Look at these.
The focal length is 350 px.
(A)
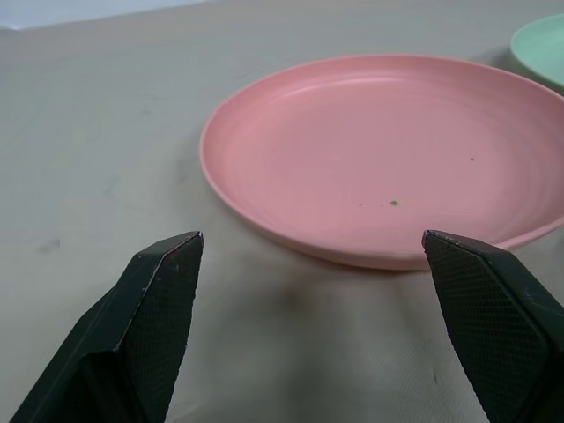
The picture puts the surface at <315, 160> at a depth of 19.9 centimetres.
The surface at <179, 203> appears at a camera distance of 18.9 centimetres.
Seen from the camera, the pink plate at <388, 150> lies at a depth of 20.1 centimetres.
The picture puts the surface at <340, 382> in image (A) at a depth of 11.4 centimetres.
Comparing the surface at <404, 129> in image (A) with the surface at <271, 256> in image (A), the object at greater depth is the surface at <404, 129> in image (A).
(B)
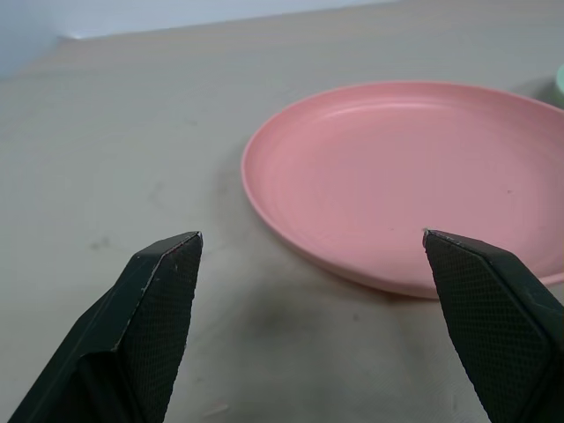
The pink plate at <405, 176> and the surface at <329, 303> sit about 9.8 centimetres from each other.
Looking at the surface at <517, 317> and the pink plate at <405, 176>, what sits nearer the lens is the surface at <517, 317>.
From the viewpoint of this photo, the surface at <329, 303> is 14.7 centimetres away.
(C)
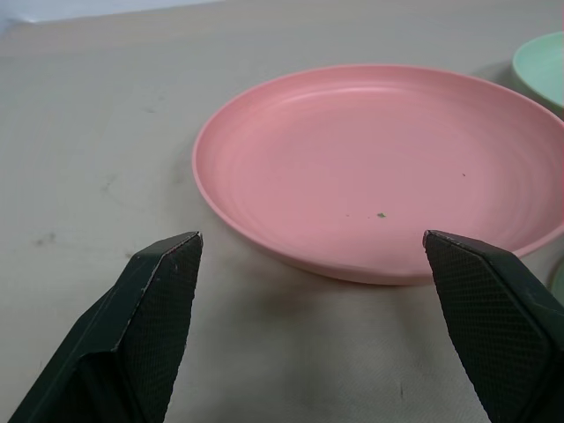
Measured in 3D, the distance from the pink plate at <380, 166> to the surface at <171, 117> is 16.4 centimetres.
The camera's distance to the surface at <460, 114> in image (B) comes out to 24.5 centimetres.
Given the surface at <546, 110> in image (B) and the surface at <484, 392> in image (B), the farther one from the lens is the surface at <546, 110> in image (B).
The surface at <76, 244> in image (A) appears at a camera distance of 17.3 centimetres.
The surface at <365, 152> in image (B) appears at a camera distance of 22.5 centimetres.
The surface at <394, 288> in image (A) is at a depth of 13.8 centimetres.
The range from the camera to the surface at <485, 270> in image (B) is 7.4 centimetres.
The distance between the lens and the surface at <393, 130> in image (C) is 22.4 centimetres.
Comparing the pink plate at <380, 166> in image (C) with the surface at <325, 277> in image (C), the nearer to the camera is the surface at <325, 277> in image (C).
